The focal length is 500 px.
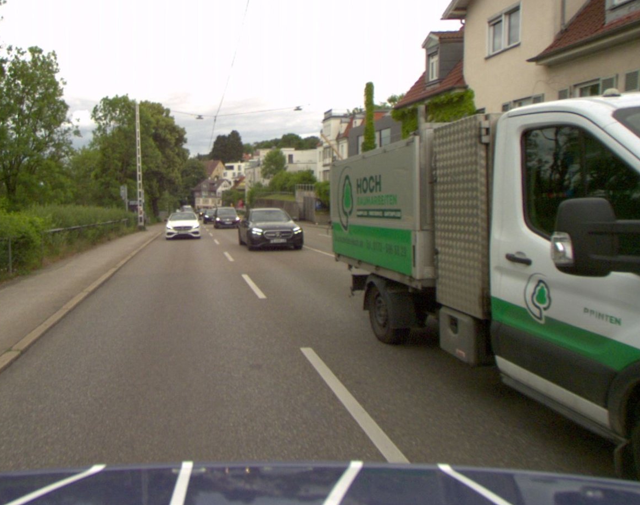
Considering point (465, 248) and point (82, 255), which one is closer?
point (465, 248)

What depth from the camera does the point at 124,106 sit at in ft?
159

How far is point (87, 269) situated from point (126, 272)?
1187 mm

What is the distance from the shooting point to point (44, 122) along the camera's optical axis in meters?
39.4

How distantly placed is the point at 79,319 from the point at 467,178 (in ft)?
18.6

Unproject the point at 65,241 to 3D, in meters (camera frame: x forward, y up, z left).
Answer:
(13.10, 0.24, 7.32)

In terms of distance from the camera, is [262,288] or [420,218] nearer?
[420,218]

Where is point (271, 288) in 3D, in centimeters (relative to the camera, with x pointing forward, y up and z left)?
(1025, -73, 108)

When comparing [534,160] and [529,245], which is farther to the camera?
[534,160]

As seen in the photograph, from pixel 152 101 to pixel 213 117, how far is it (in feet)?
94.0

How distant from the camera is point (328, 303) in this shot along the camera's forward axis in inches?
347

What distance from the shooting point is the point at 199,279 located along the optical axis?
37.0ft

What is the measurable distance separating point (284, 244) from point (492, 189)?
576 inches

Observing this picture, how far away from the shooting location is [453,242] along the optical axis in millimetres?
3594

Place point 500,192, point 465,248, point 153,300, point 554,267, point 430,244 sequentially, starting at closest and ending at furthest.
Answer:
1. point 554,267
2. point 465,248
3. point 500,192
4. point 430,244
5. point 153,300

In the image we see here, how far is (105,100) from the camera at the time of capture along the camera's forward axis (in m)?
48.3

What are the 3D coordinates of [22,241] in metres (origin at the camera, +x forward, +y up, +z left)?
(10.57, 0.19, 7.06)

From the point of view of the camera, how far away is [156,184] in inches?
2124

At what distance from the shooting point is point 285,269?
13465 mm

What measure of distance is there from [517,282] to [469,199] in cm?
84

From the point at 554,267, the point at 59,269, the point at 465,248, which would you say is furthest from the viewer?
the point at 59,269

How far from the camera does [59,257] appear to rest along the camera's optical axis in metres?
13.0

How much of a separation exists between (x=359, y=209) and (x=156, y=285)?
6.17m
